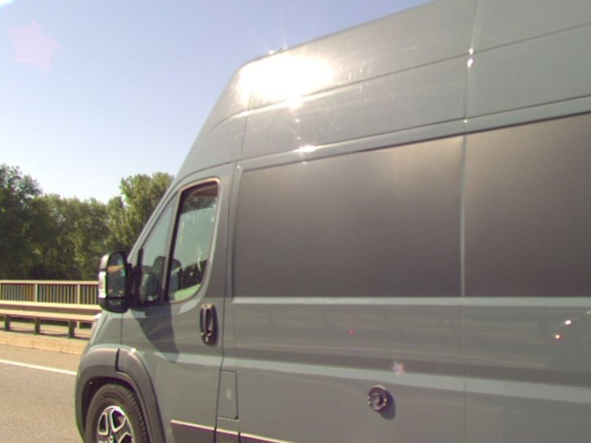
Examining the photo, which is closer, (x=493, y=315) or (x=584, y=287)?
(x=584, y=287)

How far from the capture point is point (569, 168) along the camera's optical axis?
2596mm

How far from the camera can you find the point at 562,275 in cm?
261

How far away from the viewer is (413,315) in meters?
3.03

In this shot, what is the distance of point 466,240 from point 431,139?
1.54ft

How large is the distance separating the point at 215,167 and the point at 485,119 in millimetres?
1760

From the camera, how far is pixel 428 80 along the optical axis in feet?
10.3

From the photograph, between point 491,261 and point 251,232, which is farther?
point 251,232

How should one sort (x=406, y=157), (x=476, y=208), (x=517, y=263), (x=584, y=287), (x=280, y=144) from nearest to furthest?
(x=584, y=287) → (x=517, y=263) → (x=476, y=208) → (x=406, y=157) → (x=280, y=144)

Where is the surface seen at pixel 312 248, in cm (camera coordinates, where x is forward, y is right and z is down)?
(356, 9, 13)

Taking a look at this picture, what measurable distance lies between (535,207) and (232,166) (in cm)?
183

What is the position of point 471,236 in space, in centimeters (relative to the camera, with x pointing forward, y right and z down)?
(290, 71, 6)

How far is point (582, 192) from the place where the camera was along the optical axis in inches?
102

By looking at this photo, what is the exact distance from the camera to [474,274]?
2875 mm

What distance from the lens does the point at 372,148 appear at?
131 inches

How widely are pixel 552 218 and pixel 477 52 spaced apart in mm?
782

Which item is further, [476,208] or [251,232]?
[251,232]

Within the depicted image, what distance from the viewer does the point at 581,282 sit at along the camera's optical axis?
2.56 meters

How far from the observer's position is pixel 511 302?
2752 millimetres

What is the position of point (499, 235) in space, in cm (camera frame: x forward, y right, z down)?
(281, 80, 5)

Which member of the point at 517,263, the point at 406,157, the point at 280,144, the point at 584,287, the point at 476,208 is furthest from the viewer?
the point at 280,144

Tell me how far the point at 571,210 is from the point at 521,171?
0.25 m

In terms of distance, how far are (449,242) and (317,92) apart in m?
1.08
